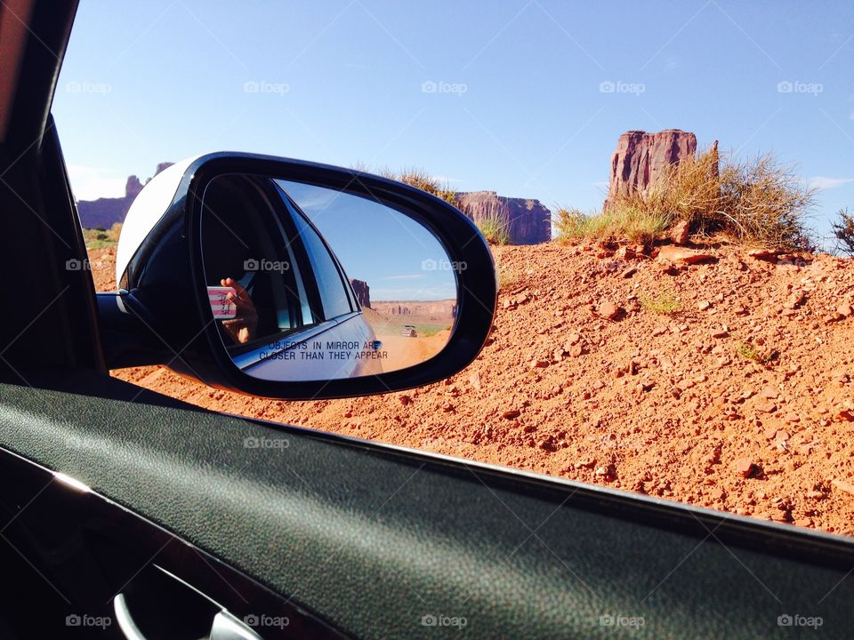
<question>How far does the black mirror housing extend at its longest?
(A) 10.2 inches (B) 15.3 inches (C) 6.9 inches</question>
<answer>A</answer>
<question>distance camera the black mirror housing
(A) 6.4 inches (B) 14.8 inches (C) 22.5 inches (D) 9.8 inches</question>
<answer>C</answer>
